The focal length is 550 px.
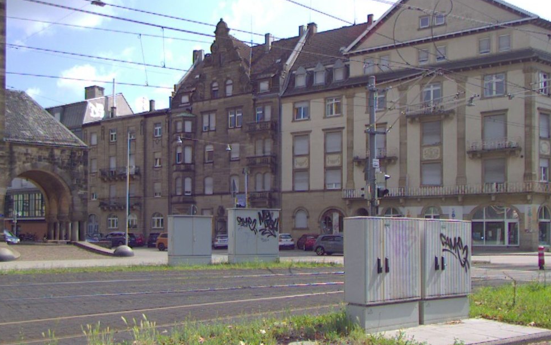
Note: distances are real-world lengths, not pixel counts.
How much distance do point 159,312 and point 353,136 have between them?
49007 millimetres

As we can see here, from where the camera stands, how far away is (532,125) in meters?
49.9

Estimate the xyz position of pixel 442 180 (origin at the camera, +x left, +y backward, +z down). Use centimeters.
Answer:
(-1471, -5177, 79)

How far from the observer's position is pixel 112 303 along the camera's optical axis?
9039 mm

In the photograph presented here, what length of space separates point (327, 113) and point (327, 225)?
37.4 feet

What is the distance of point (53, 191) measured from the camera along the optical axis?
125ft

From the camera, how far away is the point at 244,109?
61804 mm

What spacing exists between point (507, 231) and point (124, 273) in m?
41.6

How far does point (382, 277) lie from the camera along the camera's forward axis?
24.2 ft

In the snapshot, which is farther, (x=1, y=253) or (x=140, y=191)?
(x=140, y=191)

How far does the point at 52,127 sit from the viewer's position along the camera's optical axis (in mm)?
35604

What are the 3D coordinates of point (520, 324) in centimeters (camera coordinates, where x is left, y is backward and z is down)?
(-322, -769, 196)

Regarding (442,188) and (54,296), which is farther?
(442,188)

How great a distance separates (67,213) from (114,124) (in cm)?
3635

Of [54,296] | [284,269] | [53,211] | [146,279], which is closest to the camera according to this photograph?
[54,296]

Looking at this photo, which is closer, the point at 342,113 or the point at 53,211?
the point at 53,211

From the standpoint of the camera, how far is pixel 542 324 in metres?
7.86

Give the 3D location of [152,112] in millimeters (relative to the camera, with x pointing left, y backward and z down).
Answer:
(15329, -67842, -7148)

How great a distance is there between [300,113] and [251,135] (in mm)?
5877

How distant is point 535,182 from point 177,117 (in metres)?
37.4

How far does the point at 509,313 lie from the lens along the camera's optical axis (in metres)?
8.37

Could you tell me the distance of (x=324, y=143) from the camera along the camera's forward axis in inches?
2263

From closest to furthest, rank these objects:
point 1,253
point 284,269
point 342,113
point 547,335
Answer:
point 547,335
point 284,269
point 1,253
point 342,113
